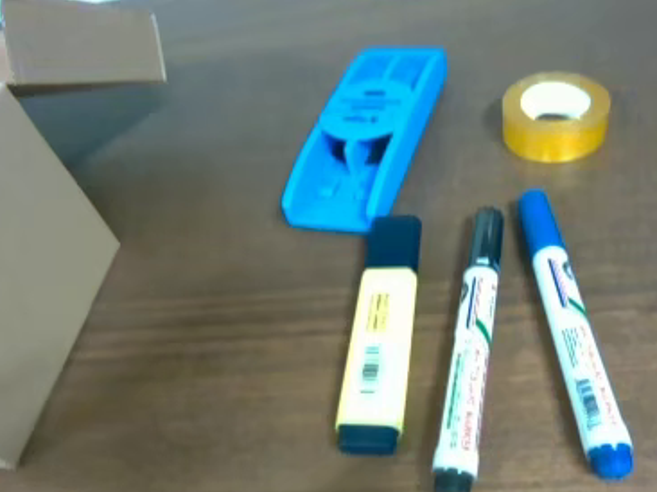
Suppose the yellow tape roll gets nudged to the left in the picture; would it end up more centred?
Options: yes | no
yes
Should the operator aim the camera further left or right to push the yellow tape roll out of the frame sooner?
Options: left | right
left
